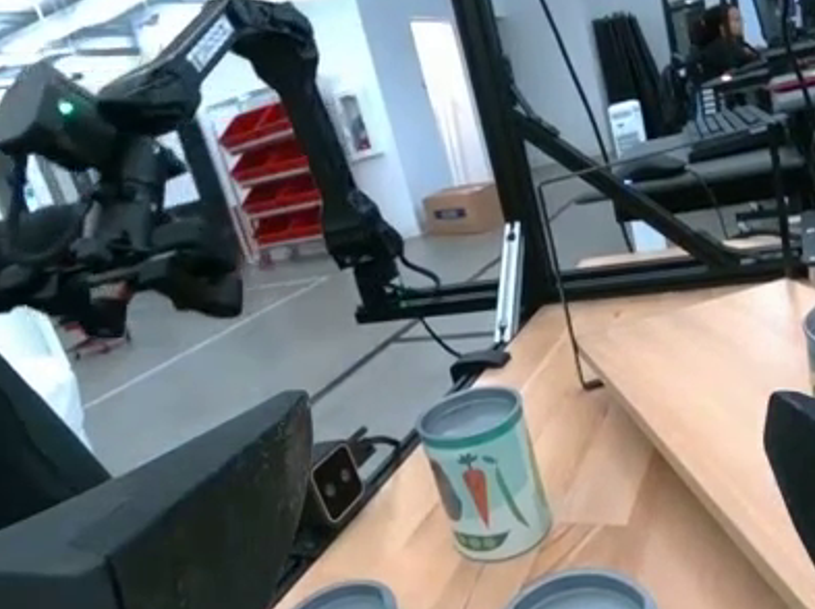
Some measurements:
Input: How long do you think the can at (471, 427) is? Use a full sentence.
Output: Taking its longest dimension, the can at (471, 427) measures about 0.10 meters.
Input: Teleop here, how wide is the can at (471, 427) so I can set the jaws? Use a full sentence.
Output: To fit around the can at (471, 427), the fingers should spread 0.06 meters.
Input: Quick one: depth of the can at (471, 427)? Use a full sentence.
Output: From where the picture was taken, the can at (471, 427) is about 0.39 meters away.
Input: Could you tell me how far apart the can at (471, 427) and the cardboard box at (461, 210) really are? Use a full sentence.
Output: Between the can at (471, 427) and the cardboard box at (461, 210), the distance is 4.81 meters.
Input: Please tell me the depth of the cardboard box at (461, 210) as seen from the camera. Use a full sentence.
Output: The cardboard box at (461, 210) appears at a camera distance of 5.14 meters.
